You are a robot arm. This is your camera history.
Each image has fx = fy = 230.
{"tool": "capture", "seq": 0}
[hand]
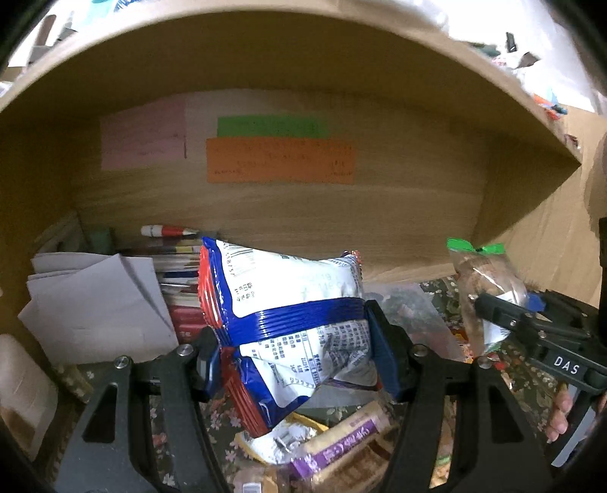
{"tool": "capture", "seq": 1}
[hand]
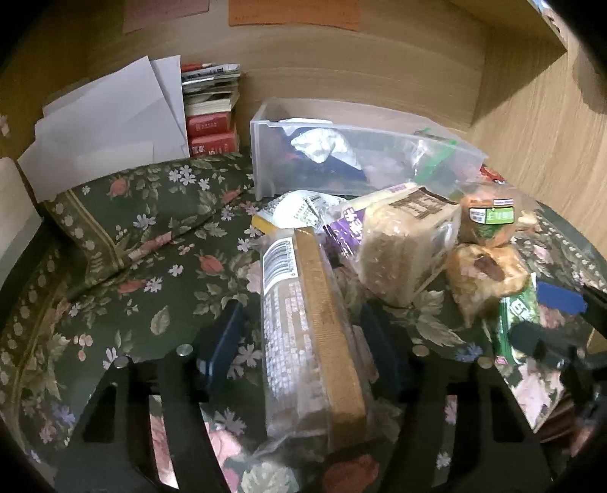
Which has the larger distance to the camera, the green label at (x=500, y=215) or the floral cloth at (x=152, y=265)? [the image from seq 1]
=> The floral cloth.
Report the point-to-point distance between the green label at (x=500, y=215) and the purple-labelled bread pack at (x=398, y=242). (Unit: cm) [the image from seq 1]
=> 9.1 centimeters.
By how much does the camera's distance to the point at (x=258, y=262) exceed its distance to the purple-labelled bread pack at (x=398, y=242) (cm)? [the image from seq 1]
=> 4.8 centimeters.
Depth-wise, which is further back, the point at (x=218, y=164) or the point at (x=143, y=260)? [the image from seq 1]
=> The point at (x=218, y=164).
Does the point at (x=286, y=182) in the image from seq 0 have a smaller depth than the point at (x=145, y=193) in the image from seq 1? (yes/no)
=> No.
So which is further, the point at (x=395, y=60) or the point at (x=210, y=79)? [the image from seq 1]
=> The point at (x=395, y=60).
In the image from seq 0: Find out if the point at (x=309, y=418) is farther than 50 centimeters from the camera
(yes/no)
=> No.
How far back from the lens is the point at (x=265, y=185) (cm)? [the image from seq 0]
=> 30.9 centimeters.
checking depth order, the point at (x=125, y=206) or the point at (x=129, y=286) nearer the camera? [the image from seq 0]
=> The point at (x=129, y=286).
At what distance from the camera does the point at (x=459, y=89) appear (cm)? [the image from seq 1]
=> 33.3 centimeters.
